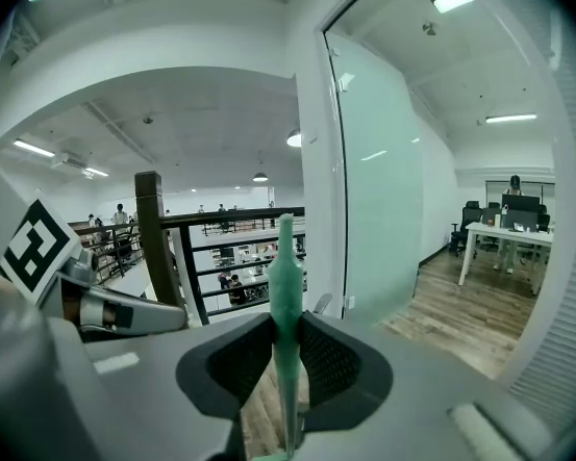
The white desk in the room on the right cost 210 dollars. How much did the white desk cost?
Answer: The white desk cost 210 dollars.
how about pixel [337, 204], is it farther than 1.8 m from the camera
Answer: no
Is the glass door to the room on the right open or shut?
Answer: Open
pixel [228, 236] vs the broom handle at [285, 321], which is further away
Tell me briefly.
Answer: For pixel [228, 236] versus the broom handle at [285, 321], the deeper object is pixel [228, 236].
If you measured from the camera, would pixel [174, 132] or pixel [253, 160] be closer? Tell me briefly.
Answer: In the depth comparison of pixel [174, 132] and pixel [253, 160], the closer one is pixel [174, 132].
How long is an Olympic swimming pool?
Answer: 50 metres
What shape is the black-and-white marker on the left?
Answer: Square
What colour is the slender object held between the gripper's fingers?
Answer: It is pale green.
